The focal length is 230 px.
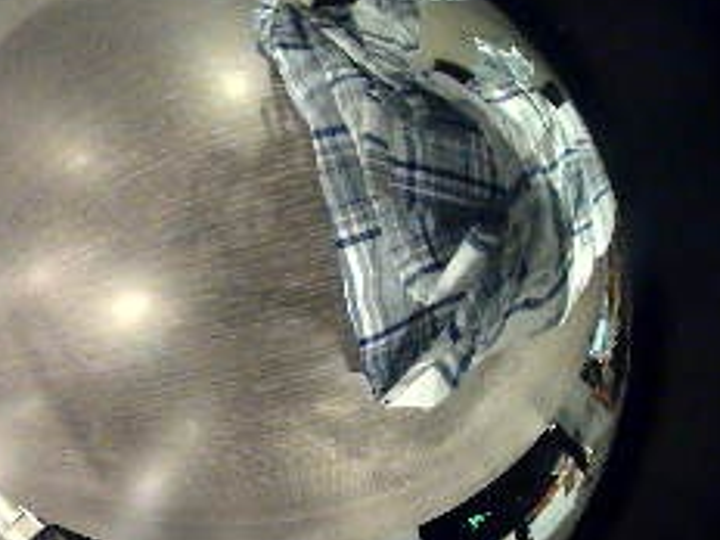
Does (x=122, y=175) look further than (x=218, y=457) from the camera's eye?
No

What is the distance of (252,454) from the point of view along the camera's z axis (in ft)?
0.233

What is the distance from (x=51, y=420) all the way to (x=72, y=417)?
21 millimetres

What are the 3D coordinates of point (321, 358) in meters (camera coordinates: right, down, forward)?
(-0.011, 0.029, 0.075)

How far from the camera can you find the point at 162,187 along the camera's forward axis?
4.8 cm

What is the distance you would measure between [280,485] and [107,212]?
5.44 inches

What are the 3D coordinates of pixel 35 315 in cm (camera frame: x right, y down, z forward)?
(-11.1, 1.1, 2.5)

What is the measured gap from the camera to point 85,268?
0.121 ft

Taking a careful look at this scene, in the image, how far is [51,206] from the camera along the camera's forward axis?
2.9 cm

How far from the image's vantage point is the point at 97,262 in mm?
39

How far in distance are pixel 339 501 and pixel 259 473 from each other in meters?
0.057

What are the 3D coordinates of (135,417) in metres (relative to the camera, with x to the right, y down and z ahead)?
(-0.078, 0.058, 0.047)

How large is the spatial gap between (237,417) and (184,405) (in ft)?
0.068

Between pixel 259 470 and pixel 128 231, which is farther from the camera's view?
pixel 259 470

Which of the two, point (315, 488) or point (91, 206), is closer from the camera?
point (91, 206)

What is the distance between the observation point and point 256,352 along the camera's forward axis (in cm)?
6.6

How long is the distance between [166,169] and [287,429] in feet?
0.330

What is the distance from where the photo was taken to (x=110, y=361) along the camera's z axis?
42 millimetres

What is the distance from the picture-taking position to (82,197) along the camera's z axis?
3.5 centimetres

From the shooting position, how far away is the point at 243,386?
0.214 feet

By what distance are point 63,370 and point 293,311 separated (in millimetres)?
98
